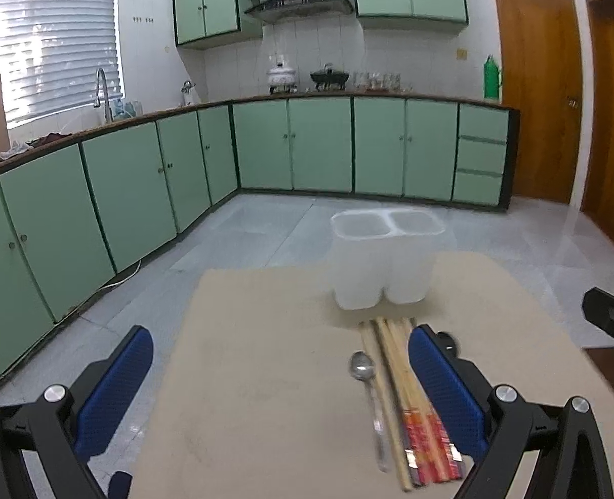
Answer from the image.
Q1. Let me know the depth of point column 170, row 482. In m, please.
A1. 0.21m

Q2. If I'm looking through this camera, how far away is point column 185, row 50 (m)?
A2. 2.24m

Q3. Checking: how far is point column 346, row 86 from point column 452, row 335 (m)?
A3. 2.27m

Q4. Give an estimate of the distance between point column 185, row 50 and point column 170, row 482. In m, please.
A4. 3.02m

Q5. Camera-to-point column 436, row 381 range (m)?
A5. 0.09m

